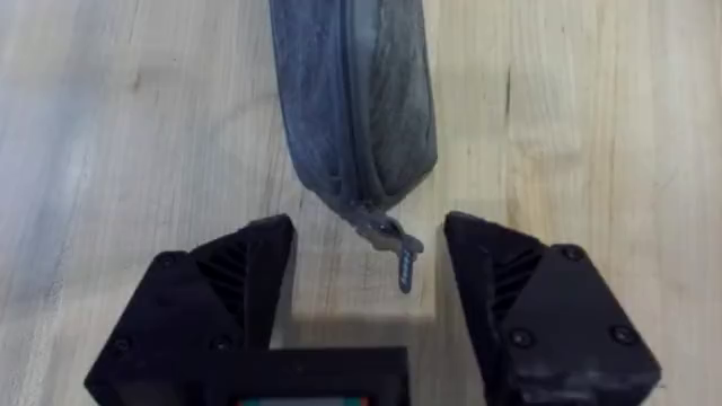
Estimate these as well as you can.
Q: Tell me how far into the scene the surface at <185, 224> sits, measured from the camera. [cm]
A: It's roughly 21.6 centimeters from the lens.
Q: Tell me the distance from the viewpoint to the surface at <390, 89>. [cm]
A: The camera is 15.6 centimeters from the surface at <390, 89>.
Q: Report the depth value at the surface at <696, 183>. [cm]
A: 24.8 centimeters from the camera.
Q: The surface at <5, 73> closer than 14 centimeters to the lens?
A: no
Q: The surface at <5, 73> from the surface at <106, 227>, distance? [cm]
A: 10.2 centimeters
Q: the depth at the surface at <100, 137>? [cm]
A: Depth: 22.0 centimeters.
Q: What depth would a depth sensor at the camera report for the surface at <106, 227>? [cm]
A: Maybe 21.2 centimeters.
